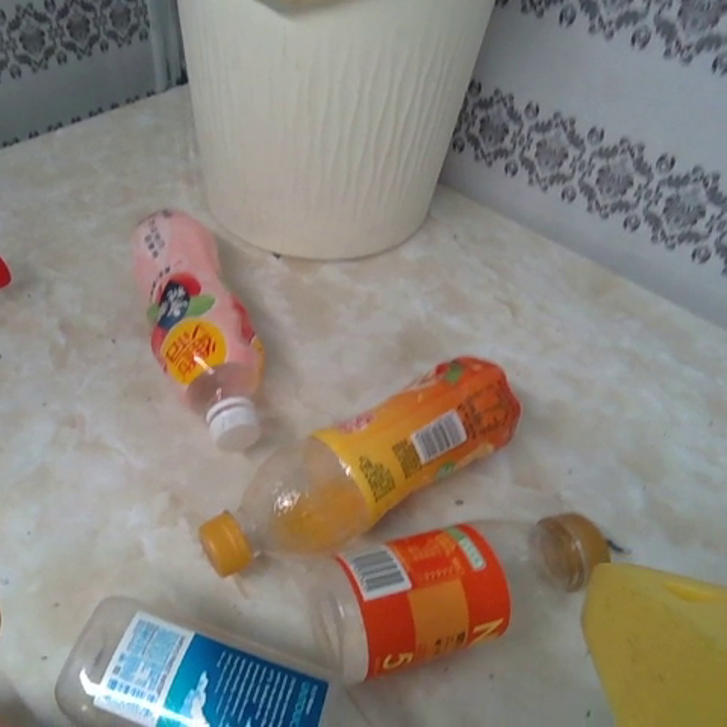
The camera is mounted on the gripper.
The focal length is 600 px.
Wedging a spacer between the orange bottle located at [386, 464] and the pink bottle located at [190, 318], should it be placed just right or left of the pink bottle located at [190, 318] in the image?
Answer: Right
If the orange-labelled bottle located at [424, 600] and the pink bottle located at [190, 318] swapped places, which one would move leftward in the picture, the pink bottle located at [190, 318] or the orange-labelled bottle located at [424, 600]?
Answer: The orange-labelled bottle
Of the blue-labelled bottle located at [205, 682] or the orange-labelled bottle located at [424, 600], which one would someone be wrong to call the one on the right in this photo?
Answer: The blue-labelled bottle
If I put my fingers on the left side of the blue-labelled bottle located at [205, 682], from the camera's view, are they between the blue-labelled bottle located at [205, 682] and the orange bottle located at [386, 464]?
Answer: No
